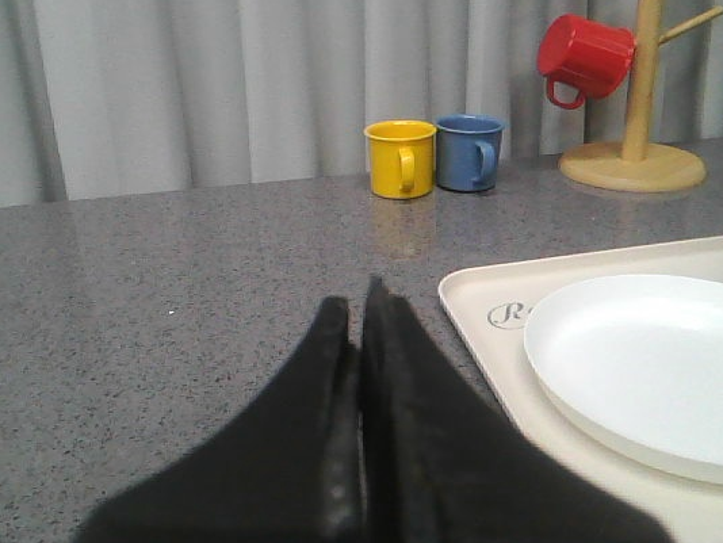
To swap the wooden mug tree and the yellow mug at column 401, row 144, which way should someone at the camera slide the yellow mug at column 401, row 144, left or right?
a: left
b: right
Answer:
b
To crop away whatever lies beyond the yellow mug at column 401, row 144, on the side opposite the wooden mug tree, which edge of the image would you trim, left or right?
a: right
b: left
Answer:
b
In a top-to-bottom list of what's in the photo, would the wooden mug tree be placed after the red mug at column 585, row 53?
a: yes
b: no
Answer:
a
